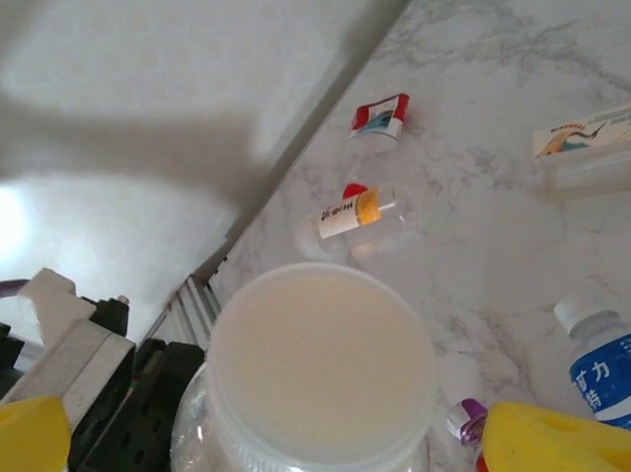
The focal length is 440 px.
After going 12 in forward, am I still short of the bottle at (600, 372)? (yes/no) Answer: no
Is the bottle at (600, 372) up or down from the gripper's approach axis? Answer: down
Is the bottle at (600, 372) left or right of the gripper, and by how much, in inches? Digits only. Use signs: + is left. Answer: -7.6
